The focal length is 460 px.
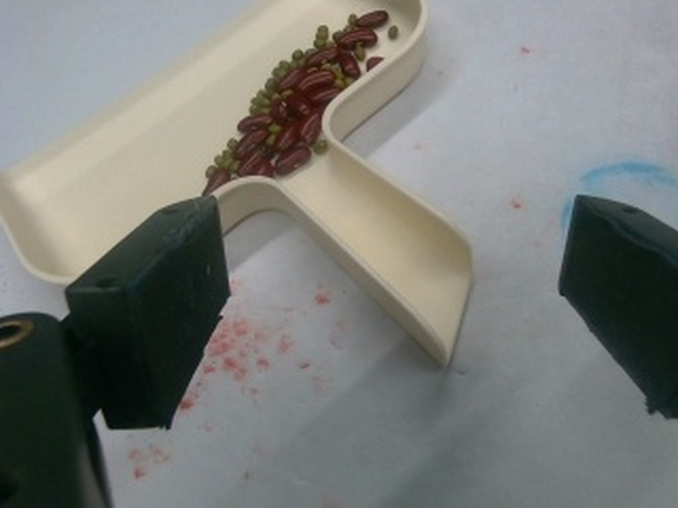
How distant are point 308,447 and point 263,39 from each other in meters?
0.178

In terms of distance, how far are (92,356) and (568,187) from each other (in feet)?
0.452

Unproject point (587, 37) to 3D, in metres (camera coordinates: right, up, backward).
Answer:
(0.097, 0.084, -0.171)

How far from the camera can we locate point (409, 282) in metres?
0.142

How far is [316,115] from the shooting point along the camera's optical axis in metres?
0.179

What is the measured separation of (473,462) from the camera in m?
0.115

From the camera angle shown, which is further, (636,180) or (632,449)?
(636,180)

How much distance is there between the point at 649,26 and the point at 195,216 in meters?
0.183

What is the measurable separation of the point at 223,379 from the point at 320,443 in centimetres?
3.6

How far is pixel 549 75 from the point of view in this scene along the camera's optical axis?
0.546ft

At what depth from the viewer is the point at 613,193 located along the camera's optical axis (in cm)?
13.9

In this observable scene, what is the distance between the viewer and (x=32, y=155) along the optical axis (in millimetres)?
207

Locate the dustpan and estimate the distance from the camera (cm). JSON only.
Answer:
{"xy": [113, 159], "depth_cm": 19.9}

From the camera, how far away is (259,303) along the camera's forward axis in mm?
151

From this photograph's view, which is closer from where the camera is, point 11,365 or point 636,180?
point 11,365

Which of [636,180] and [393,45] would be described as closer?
[636,180]

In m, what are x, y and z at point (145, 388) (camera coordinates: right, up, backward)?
(-0.030, -0.021, -0.073)

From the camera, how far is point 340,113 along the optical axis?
16.2 cm
